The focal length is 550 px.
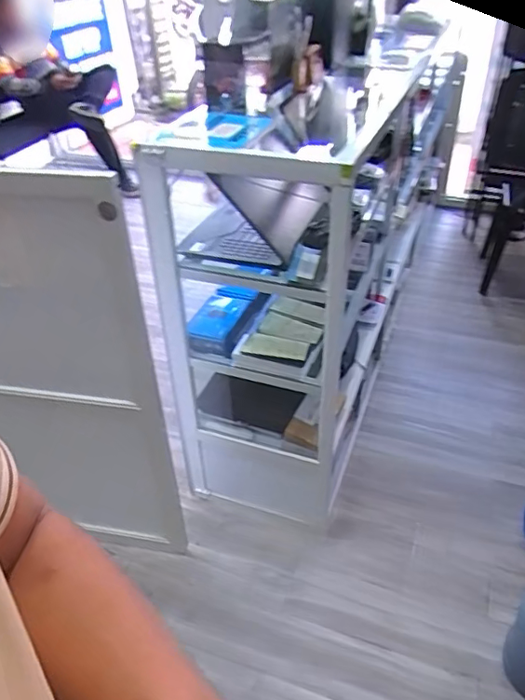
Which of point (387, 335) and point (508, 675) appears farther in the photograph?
point (387, 335)

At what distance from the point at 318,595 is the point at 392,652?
220 millimetres

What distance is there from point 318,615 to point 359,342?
0.84m

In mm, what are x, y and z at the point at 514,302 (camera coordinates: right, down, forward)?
(1117, -213, 2422)

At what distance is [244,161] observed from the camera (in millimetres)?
963

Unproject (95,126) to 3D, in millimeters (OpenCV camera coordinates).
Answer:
(-786, -1053, 2569)

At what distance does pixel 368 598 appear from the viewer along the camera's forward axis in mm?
1448

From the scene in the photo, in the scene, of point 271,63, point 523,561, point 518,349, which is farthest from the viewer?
point 518,349

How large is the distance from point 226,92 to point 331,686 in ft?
4.40

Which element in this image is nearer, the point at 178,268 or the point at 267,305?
the point at 178,268

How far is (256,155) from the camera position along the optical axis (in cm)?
93.7

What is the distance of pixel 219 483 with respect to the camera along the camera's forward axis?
1.58m

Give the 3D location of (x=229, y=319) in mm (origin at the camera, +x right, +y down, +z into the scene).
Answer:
(-87, -80, 1441)

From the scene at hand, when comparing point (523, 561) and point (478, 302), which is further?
point (478, 302)

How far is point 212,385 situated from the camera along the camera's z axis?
1371 mm

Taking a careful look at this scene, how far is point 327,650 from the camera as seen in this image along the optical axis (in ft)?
4.39

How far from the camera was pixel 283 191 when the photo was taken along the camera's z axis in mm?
1176

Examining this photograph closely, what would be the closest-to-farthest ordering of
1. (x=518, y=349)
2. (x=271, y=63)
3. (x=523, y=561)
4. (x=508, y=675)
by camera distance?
1. (x=271, y=63)
2. (x=508, y=675)
3. (x=523, y=561)
4. (x=518, y=349)

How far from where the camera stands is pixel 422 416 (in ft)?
6.33

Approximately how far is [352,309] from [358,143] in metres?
0.99

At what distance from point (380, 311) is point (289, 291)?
84.0 cm

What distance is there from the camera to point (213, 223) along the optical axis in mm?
1289

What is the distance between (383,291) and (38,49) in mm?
1832
